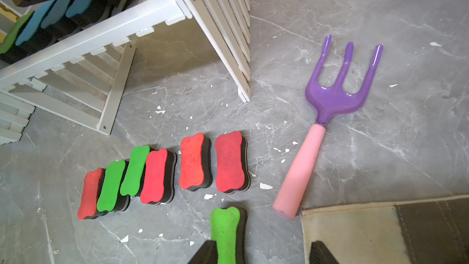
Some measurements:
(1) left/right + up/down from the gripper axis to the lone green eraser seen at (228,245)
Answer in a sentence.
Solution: Move the gripper 3.4 cm left and 8.4 cm down.
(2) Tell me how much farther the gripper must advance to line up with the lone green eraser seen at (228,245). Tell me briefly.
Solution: About 6.6 cm along the axis.
